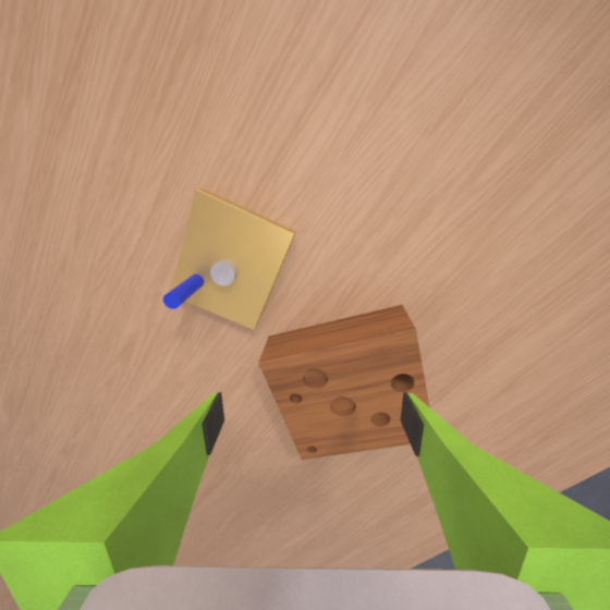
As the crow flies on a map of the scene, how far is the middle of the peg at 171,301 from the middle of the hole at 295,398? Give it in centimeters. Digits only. 10.2
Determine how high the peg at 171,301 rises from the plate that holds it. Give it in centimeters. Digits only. 3.5
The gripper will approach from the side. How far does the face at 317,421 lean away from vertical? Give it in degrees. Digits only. 90
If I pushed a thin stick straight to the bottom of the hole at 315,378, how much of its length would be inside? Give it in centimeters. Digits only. 0.5
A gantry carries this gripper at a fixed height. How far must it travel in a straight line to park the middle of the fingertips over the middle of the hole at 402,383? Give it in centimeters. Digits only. 5.9
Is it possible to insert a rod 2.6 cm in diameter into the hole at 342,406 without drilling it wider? no
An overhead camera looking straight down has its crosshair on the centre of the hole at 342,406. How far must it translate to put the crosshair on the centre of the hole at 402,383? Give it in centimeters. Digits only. 4.3
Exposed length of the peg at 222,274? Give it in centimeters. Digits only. 0.8
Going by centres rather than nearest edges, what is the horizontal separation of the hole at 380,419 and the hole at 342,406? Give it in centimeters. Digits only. 2.8
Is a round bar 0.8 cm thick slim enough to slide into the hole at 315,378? yes
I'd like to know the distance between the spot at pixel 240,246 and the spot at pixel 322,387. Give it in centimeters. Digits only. 10.7
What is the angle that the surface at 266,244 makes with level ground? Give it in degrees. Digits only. 0
